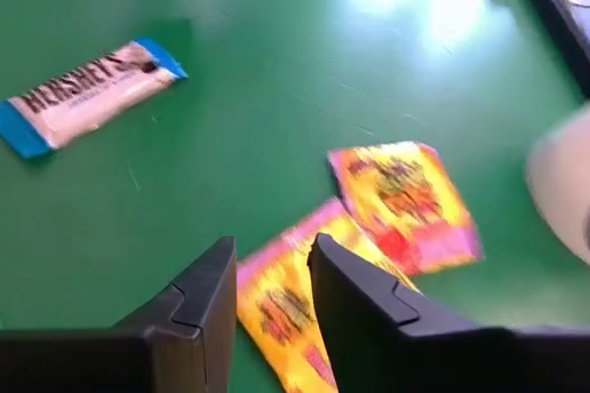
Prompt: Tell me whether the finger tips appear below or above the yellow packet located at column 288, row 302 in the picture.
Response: above

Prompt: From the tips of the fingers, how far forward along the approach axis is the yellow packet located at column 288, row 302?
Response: 1.7 inches

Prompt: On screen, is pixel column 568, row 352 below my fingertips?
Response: yes

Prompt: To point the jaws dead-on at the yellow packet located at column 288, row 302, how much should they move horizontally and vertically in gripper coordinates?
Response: right: 0.4 inches / down: 2.0 inches

